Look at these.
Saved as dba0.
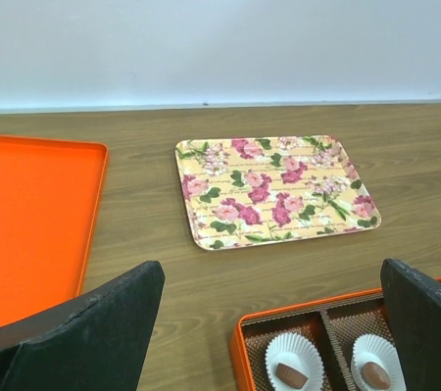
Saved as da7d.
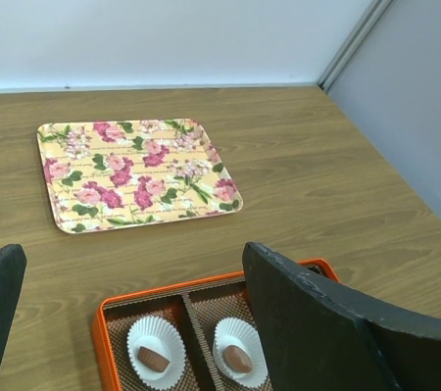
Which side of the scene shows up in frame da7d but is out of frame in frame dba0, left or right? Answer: right
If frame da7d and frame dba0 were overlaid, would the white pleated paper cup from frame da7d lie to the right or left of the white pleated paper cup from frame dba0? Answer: left
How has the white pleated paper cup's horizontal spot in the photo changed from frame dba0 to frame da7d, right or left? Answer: left
